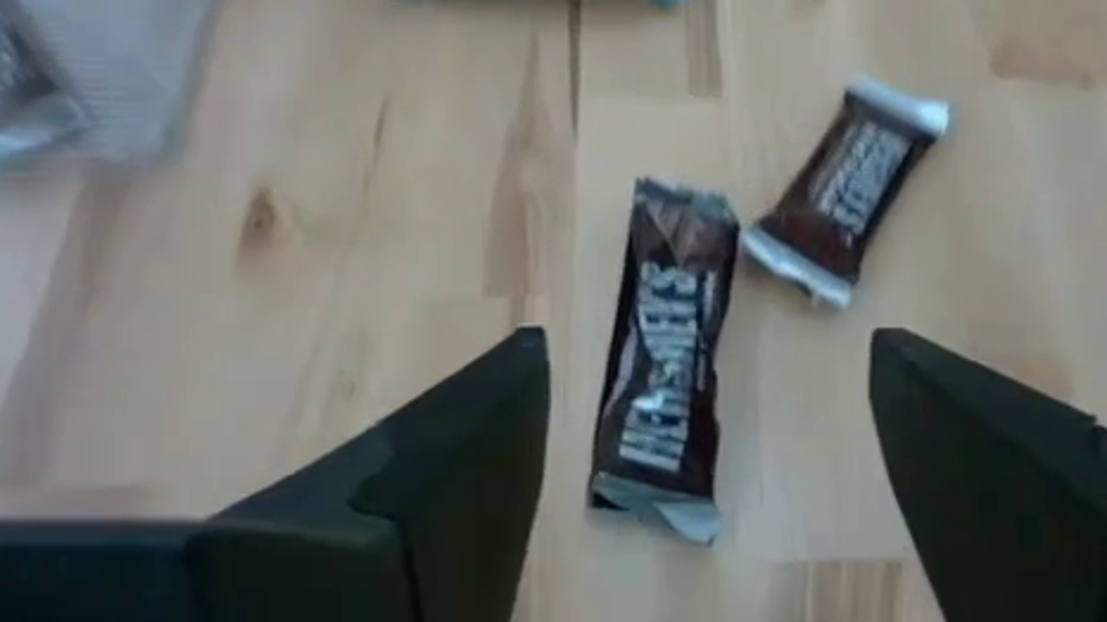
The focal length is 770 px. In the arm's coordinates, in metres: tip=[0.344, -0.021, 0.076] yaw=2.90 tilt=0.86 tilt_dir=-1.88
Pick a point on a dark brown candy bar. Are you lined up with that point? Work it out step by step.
Dark brown candy bar: at (654, 428)
Where the gripper would land, going straight down: (665, 464)
Offset right in the picture ≈ -0.003 m
Offset up in the picture ≈ 0.008 m
Picture right, in the arm's axes = (cos(yaw), sin(yaw)) = (cos(2.90), sin(2.90)) = (-0.971, 0.239)
Picture up, in the arm's axes = (-sin(yaw), cos(yaw)) = (-0.239, -0.971)
Move = offset right × picture right + offset up × picture up = -0.003 × (-0.971, 0.239) + 0.008 × (-0.239, -0.971) = (0.001, -0.008) m
New position = tip + move = (0.344, -0.021) + (0.001, -0.008) = (0.345, -0.029) m
Length of the move = √(0.001² + (-0.008)²) = 0.008 m
Lined up (within 0.02 m)? 0.008 < 0.02, so yes
